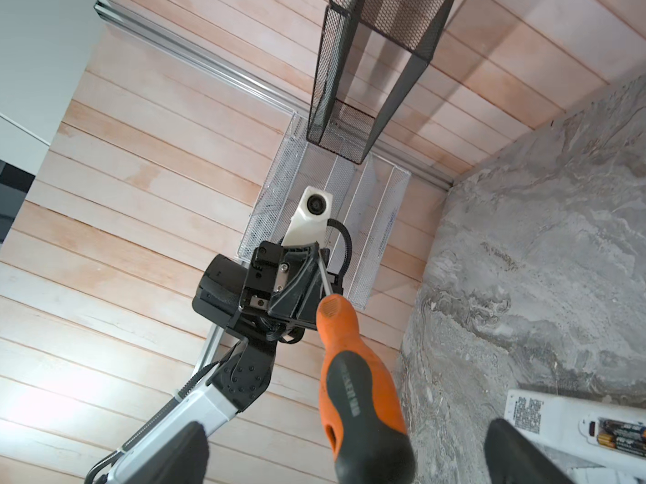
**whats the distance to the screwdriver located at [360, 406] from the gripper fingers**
It's 1.4 cm.

